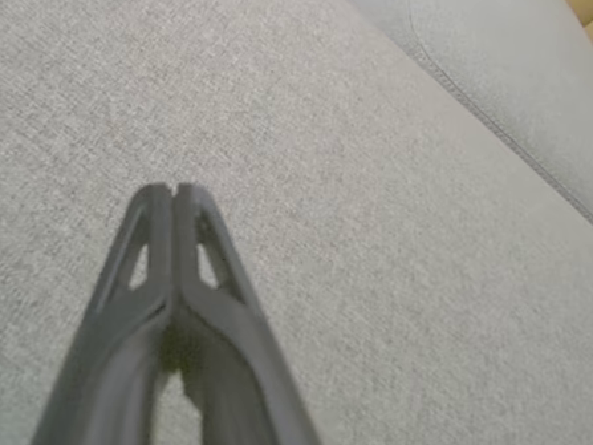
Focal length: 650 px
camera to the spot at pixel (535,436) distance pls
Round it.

25 cm

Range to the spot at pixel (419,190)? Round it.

30 cm

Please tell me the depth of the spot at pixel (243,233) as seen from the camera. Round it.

20 cm

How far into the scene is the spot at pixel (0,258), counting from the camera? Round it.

14 cm

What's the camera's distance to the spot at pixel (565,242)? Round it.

40 cm

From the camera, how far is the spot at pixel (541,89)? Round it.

73 cm

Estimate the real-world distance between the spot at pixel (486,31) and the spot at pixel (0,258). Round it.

70 cm

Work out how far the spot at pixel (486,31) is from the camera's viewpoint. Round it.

74 cm

